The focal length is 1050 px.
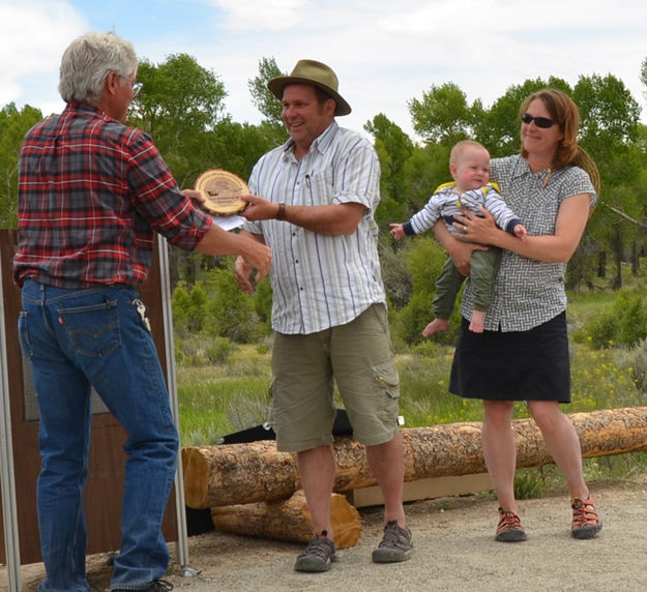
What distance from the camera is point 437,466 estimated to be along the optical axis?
242 inches

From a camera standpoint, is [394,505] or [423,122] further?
[423,122]

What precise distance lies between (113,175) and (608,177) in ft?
108

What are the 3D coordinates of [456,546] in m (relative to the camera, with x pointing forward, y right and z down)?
(5.07, 0.64, 1.21)

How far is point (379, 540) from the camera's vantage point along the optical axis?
5.55 metres

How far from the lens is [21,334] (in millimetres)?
4117

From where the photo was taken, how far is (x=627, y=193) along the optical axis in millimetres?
43312

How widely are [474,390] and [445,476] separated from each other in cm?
133

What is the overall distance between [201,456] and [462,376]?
1.41 meters

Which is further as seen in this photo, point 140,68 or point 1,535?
point 140,68

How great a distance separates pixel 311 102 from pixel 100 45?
1214mm

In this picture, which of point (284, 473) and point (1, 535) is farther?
point (284, 473)

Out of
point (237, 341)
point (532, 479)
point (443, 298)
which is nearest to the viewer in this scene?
point (443, 298)

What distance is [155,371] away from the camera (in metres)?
4.10

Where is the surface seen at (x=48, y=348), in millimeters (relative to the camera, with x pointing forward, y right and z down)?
(4059, -1066, 202)

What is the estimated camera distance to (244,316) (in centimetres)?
2347

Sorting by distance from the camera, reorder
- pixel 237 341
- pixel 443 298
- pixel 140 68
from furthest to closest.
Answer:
1. pixel 140 68
2. pixel 237 341
3. pixel 443 298

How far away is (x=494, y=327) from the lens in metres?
5.07

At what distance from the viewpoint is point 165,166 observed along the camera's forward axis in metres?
4.04

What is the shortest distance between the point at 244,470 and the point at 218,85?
33202 mm

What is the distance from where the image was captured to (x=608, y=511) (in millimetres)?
5941

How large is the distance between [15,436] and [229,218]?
53.1 inches

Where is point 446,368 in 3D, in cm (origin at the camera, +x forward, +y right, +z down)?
(1442, 169, 100)
